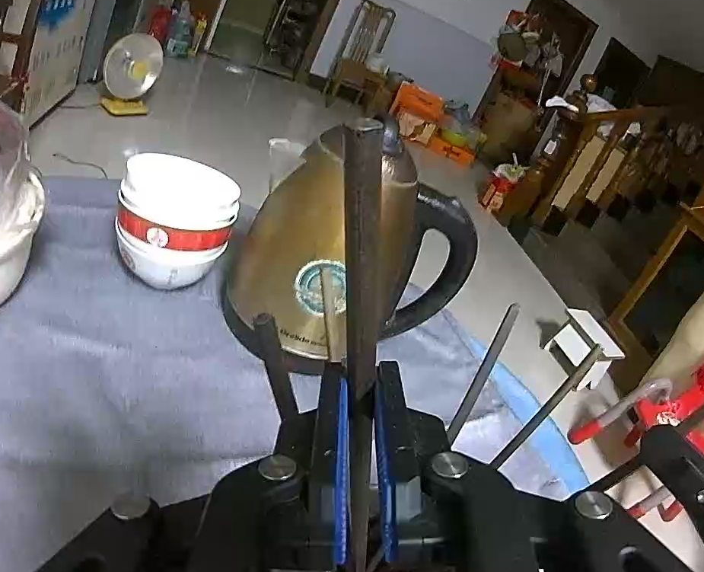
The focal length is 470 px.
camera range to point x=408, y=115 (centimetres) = 405.3
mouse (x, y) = mouse not visible
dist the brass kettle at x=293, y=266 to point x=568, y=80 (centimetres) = 549.8
